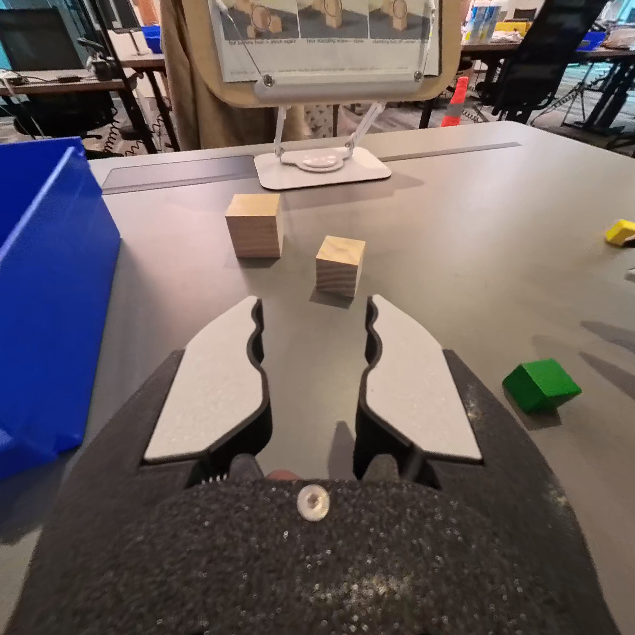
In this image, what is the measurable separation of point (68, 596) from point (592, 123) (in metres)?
4.94

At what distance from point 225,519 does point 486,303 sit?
0.902ft

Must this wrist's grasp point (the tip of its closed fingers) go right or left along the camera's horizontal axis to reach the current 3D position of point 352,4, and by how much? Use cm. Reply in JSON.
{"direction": "right", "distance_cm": 4.2}

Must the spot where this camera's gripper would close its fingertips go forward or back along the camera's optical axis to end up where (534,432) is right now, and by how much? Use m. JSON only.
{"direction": "forward", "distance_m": 0.030}

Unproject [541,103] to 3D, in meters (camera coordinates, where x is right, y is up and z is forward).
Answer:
(1.852, 1.770, 2.206)

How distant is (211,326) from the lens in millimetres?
102

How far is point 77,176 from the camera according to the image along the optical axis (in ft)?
0.78

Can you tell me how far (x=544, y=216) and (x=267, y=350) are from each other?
41.3 centimetres

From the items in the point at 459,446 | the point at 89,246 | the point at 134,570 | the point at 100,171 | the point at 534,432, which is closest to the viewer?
the point at 134,570

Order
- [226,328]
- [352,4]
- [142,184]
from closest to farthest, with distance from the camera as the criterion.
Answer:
[226,328] → [352,4] → [142,184]

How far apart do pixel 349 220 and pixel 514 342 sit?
237 millimetres

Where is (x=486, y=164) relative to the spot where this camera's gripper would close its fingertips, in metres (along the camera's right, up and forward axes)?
(0.315, 0.275, 0.352)

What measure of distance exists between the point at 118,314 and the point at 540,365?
341 mm

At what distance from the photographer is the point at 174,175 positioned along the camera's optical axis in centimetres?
46.5

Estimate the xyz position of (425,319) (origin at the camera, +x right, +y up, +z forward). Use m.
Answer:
(0.097, -0.002, 0.240)

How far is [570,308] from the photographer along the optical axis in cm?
24.7

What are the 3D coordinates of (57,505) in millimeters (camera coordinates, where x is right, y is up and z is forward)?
(-51, -37, 52)

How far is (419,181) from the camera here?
0.45m

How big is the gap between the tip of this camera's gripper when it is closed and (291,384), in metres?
0.08

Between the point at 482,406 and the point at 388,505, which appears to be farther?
the point at 482,406

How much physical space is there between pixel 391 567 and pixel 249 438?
0.04 metres

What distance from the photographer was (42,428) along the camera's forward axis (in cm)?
13.7

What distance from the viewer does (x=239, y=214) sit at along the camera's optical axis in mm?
266

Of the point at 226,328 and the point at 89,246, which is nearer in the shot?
the point at 226,328

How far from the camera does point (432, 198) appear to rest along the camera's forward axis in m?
0.40

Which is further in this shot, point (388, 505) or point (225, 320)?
point (225, 320)

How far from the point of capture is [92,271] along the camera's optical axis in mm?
230
